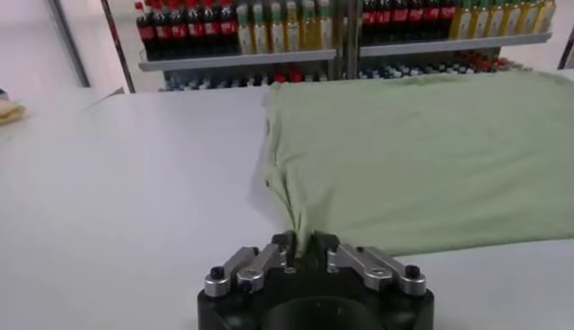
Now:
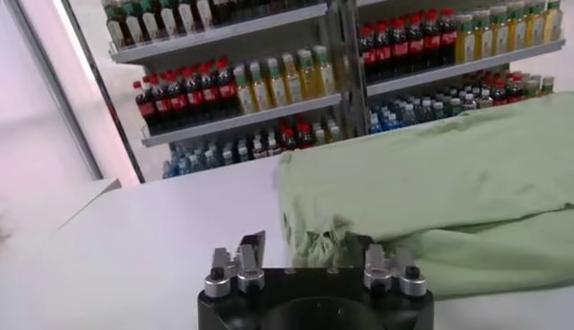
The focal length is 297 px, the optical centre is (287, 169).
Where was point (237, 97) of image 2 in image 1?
[236, 36]
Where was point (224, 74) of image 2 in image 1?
[227, 11]
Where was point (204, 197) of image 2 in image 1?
[199, 109]
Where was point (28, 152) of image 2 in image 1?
[18, 58]
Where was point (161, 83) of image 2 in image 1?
[164, 9]
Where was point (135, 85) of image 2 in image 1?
[137, 6]
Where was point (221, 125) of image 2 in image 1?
[218, 62]
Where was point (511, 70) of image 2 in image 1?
[500, 56]
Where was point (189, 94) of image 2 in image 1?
[190, 25]
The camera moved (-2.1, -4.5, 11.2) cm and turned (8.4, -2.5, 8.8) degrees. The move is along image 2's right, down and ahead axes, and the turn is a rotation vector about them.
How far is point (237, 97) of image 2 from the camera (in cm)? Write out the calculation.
In image 1: (236, 36)
Lens distortion: small
Corrected for the turn = (236, 36) rotated by (-8.4, 2.5, -8.8) degrees = (236, 94)
Disparity in y = 94 − 97 = -3 px, too small to triangulate
Depth by eye ≈ 127.9 cm
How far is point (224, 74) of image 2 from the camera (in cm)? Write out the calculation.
In image 1: (227, 11)
Lens distortion: small
Corrected for the turn = (227, 11) rotated by (-8.4, 2.5, -8.8) degrees = (225, 73)
Disparity in x = 225 − 224 = 1 px, too small to triangulate
Depth by eye ≈ 124.3 cm
